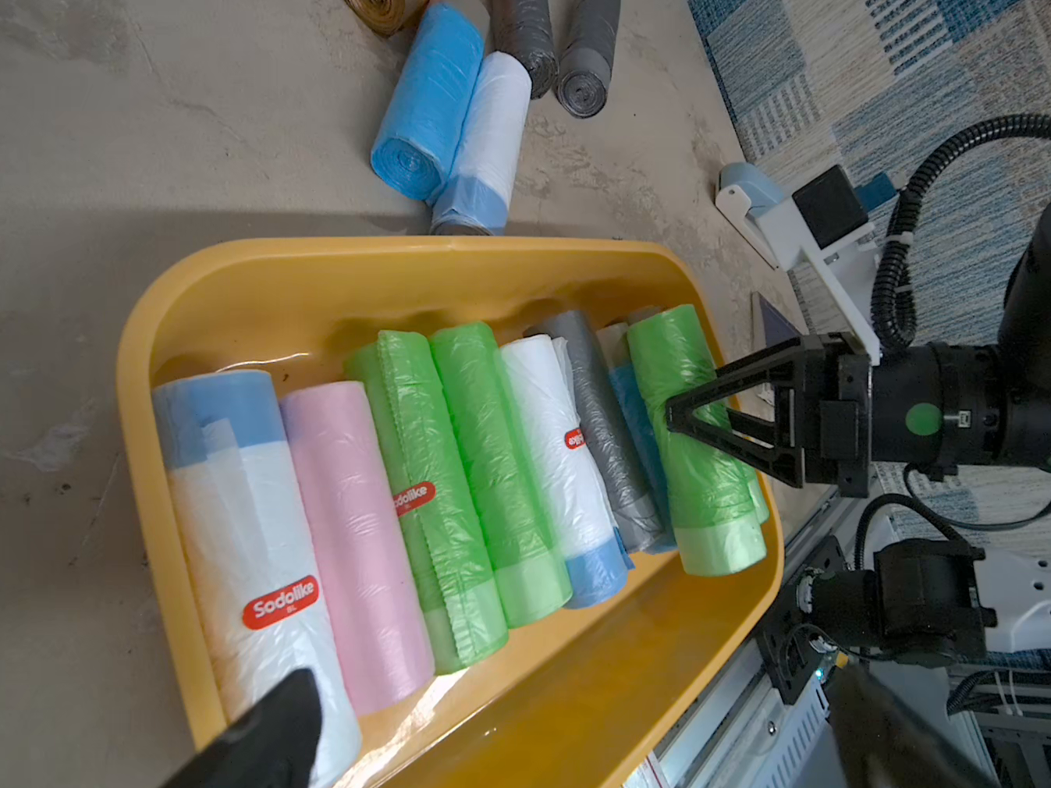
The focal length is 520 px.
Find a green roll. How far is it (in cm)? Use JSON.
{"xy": [445, 555], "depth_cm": 24.1}
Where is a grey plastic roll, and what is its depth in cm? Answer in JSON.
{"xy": [586, 64], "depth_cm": 44.5}
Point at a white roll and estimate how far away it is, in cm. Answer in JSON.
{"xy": [237, 503], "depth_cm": 18.9}
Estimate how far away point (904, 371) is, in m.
0.25
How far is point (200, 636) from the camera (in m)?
0.15
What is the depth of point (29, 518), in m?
0.19
